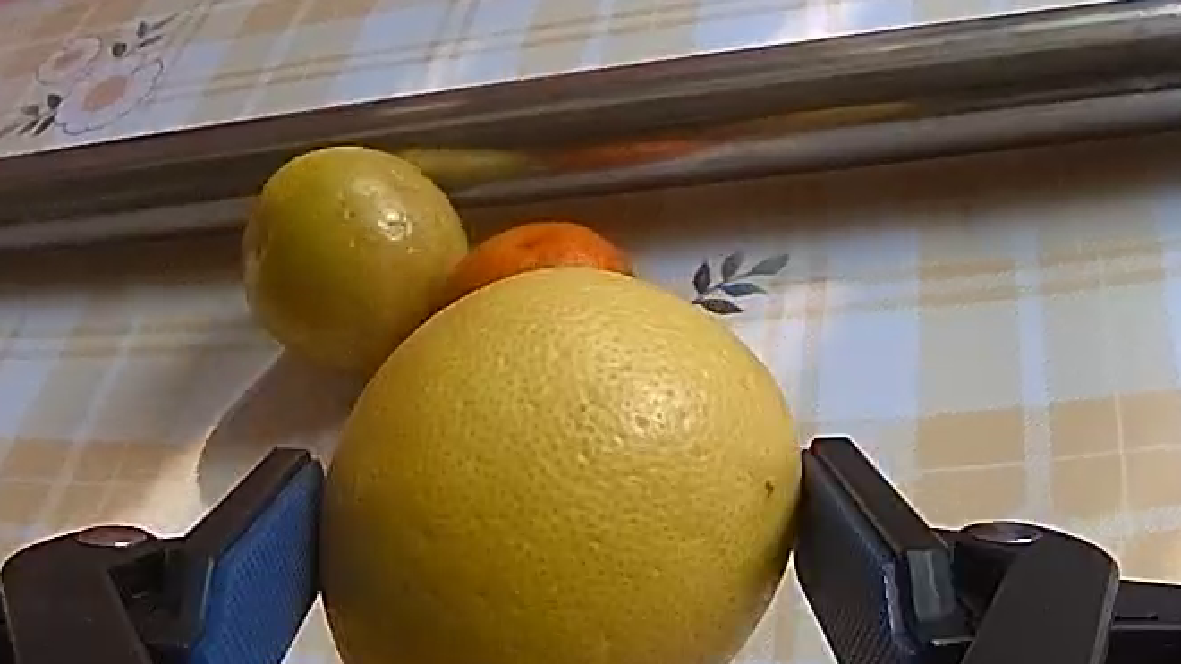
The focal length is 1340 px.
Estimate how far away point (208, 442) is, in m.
0.283
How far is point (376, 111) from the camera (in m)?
0.303
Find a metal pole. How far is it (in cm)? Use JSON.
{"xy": [1044, 76], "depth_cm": 25.3}
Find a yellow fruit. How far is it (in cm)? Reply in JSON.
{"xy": [566, 478], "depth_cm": 11.5}
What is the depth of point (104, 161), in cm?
33.1
